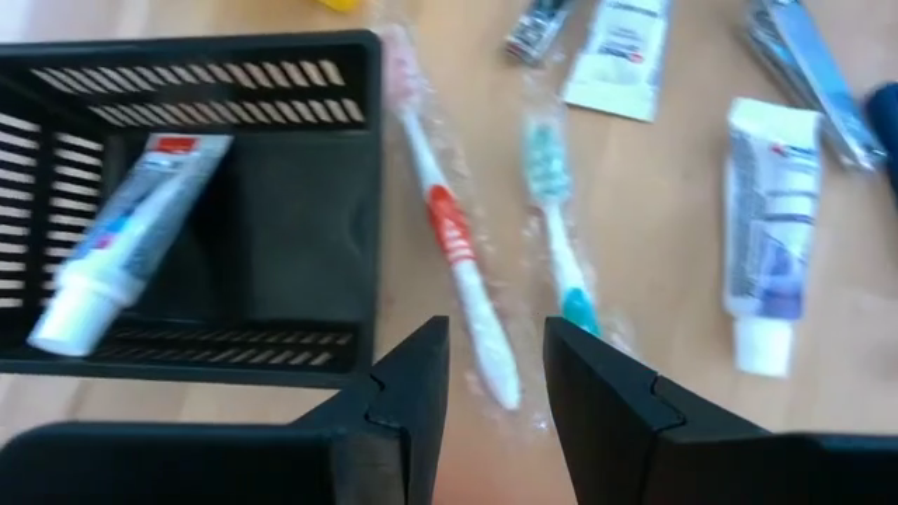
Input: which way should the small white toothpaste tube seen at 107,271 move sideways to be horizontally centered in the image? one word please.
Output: right
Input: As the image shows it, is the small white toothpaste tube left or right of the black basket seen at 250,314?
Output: left
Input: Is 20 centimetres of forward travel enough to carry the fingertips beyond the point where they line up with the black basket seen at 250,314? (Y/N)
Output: Y
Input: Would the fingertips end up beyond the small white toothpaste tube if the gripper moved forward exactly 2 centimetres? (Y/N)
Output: N
